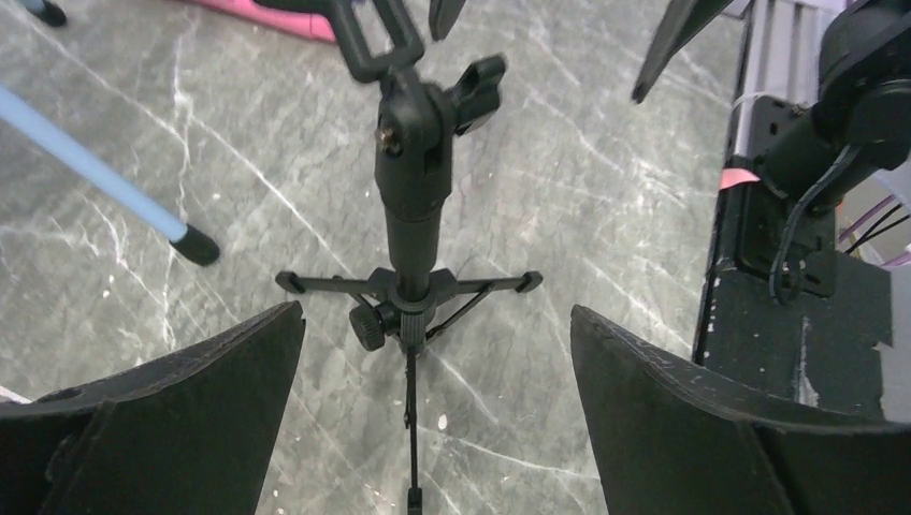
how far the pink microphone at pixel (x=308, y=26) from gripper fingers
36.4 cm.

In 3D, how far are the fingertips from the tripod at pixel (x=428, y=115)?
6.4 cm.

